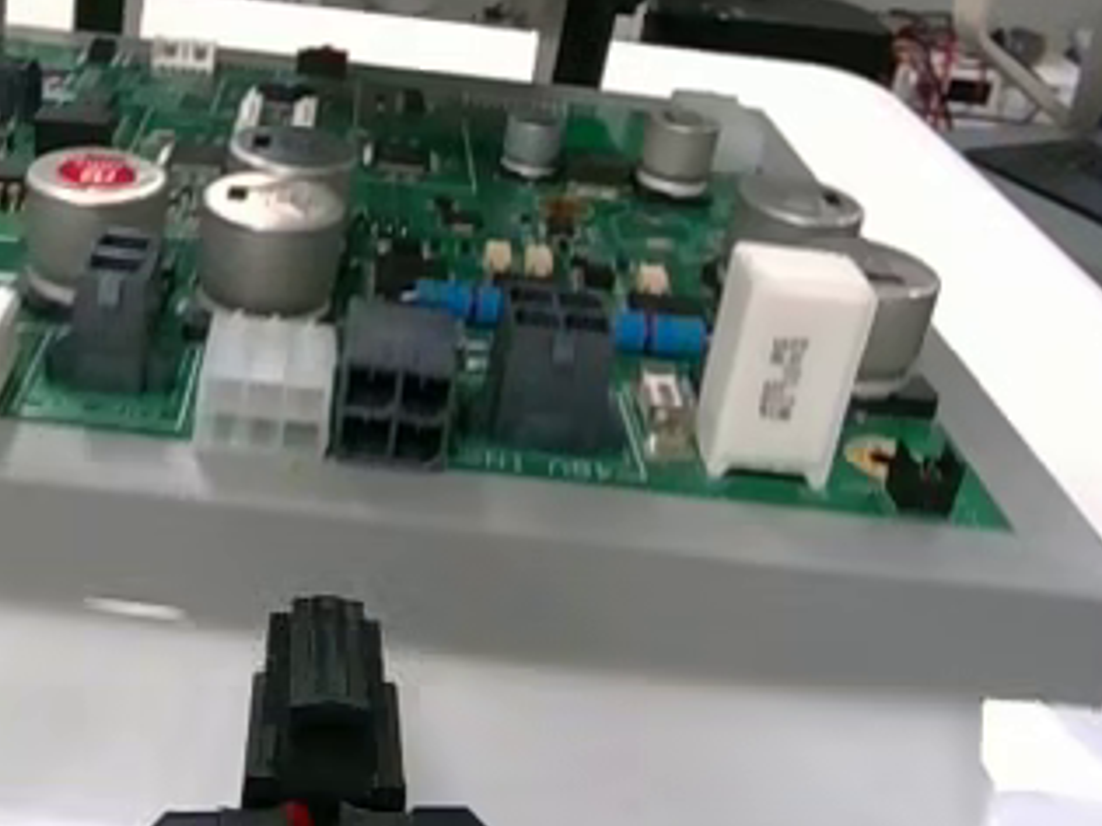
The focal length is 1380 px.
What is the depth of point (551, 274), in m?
0.202
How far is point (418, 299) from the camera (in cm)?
18.7
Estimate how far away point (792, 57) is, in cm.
259.1
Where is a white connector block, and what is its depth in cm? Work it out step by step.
Position in the image: (250, 383)
Endpoints: (199, 377), (331, 392)
Size in the image = √((331 − 199)² + (392 − 377)²) = 133 px
Actual size ≈ 1.5 cm
Distance from the camera = focal length × actual size ÷ size in the image = 1380 × 1.5 ÷ 133 = 15.6 cm
